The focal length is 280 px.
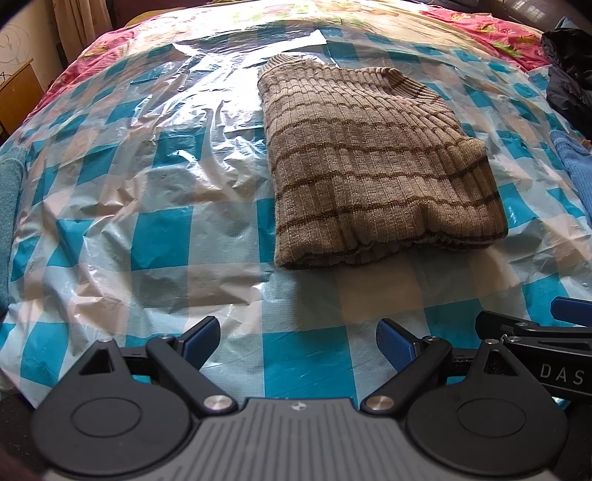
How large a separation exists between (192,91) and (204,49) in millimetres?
167

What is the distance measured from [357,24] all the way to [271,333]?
66.0 cm

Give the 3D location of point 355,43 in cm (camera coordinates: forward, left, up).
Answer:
(36.4, -9.7, 36.6)

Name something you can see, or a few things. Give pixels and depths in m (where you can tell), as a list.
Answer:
- blue-and-white checked plastic sheet [147, 207]: 0.223 m
- teal cloth [9, 192]
- red floral quilt [492, 29]

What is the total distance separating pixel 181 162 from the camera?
0.246 m

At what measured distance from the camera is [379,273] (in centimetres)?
18.9

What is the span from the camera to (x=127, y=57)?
394 mm

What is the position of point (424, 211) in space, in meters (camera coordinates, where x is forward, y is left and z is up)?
(0.162, -0.081, 0.028)

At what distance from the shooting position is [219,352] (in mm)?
171

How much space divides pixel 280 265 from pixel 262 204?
7.0 cm

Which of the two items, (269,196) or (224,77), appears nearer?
(269,196)

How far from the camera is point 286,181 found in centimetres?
18.4

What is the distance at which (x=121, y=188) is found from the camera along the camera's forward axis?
231 millimetres

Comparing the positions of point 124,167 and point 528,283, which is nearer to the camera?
point 528,283

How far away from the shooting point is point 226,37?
0.393m

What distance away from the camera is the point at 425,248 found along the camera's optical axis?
0.194 meters

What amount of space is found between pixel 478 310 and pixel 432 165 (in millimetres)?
115

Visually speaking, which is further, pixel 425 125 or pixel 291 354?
pixel 425 125
